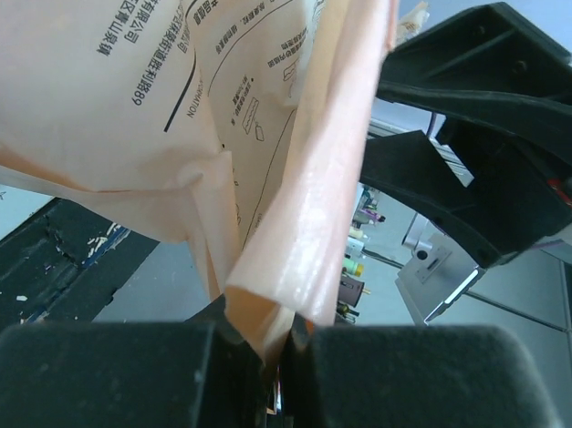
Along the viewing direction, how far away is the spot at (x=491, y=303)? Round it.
About 303 cm
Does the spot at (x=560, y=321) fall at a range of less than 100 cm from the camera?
No
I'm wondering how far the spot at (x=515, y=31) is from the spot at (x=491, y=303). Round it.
About 340 cm
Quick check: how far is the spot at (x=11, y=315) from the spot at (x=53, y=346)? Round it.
About 23 cm
